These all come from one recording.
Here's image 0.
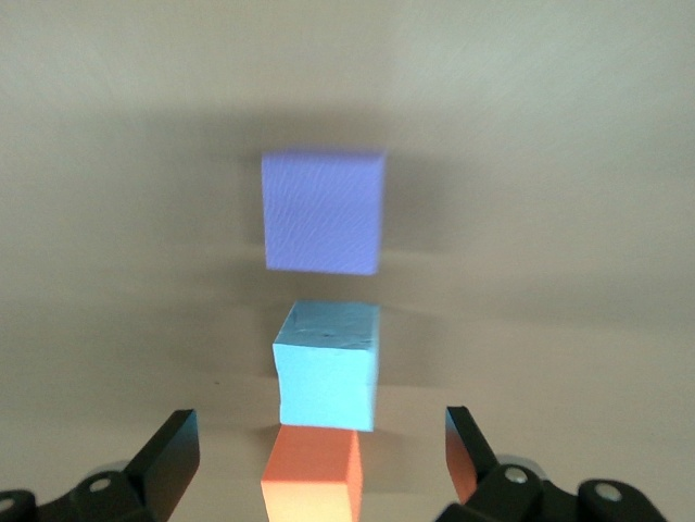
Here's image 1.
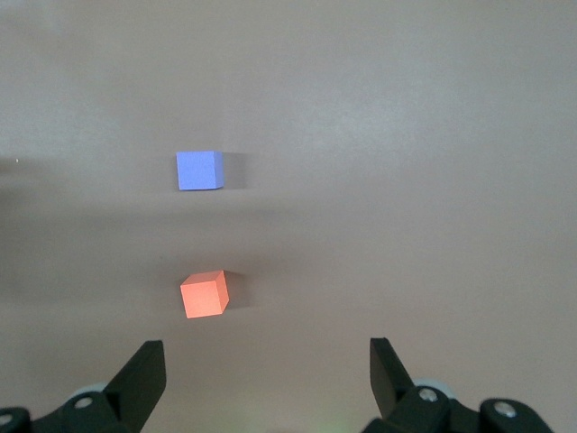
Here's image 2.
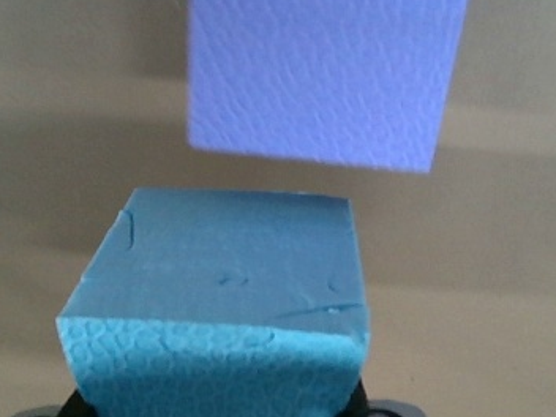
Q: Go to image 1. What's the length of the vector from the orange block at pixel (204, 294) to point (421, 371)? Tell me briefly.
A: roughly 437 mm
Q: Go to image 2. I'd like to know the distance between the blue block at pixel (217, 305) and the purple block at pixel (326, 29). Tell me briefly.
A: Close to 64 mm.
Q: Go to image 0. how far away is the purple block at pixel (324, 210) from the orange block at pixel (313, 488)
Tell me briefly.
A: That's roughly 196 mm.
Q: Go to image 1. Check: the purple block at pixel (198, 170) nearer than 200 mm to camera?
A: No.
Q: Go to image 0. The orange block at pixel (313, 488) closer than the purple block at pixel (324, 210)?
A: No.
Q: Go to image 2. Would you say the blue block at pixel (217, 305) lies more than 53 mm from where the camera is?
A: Yes.
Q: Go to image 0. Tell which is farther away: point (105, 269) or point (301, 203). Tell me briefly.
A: My answer is point (105, 269).
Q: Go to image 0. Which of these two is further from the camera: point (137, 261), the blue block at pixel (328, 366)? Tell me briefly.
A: Farther: point (137, 261)
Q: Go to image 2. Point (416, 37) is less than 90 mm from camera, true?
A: No.
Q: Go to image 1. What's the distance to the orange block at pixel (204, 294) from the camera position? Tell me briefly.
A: Its depth is about 590 mm.
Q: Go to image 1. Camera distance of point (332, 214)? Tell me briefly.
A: Looks like 621 mm.
